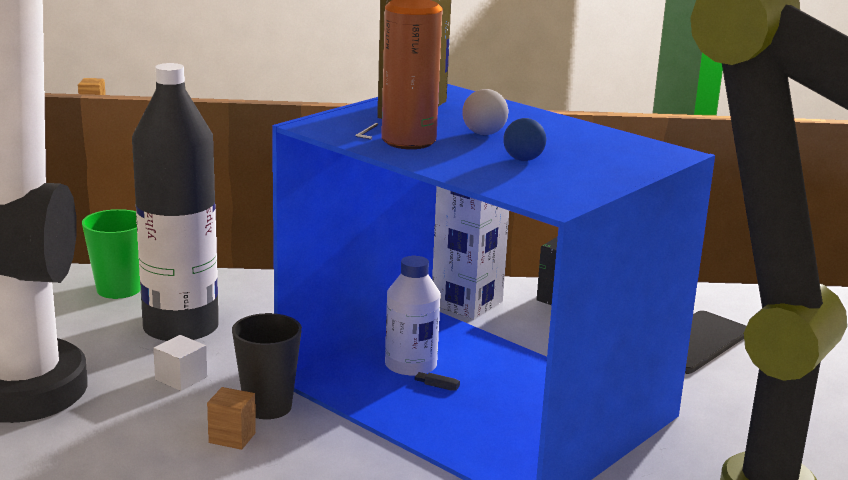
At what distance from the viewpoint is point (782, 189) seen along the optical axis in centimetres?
101.0

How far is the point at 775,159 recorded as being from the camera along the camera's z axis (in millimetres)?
1005

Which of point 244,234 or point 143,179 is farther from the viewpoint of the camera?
point 244,234

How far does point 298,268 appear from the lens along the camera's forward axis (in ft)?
4.191

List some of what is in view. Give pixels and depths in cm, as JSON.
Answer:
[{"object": "block", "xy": [180, 362], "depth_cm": 127.2}, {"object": "bottle", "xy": [412, 319], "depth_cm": 129.7}]

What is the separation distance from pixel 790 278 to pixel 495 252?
1.627 ft

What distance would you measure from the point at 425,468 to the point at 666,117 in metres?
0.897

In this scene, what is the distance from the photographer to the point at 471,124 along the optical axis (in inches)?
46.35

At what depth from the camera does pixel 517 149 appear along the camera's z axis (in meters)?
1.107

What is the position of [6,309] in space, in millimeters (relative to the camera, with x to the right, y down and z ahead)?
(-411, 68, 1192)

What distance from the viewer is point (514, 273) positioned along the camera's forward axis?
1.971m

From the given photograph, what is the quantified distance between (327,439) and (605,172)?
384mm

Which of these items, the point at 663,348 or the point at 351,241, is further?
the point at 351,241

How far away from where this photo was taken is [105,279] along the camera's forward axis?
1.470 metres

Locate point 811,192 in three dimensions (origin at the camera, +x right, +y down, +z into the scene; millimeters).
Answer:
(615, -75, 1922)

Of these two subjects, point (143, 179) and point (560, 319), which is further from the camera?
point (143, 179)

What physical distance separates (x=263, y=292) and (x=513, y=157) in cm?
50.6

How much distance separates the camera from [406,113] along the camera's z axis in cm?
112.7
